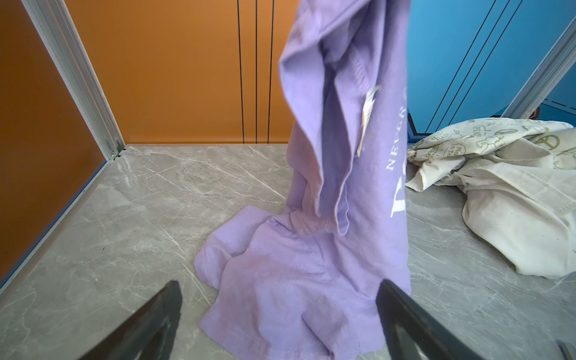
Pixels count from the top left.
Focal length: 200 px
Between the point at (497, 315) and the point at (464, 209), the one more in the foreground is the point at (497, 315).
Between the point at (277, 347) and the point at (128, 57), the one more in the foreground is the point at (277, 347).
Between the point at (269, 40) and the point at (472, 322), the one more in the foreground is the point at (472, 322).
The distance between the camera and the point at (435, 211) comes out to 42.2 cm.
Taking depth into account, the point at (269, 40) and the point at (464, 209) are 54.5 cm apart.
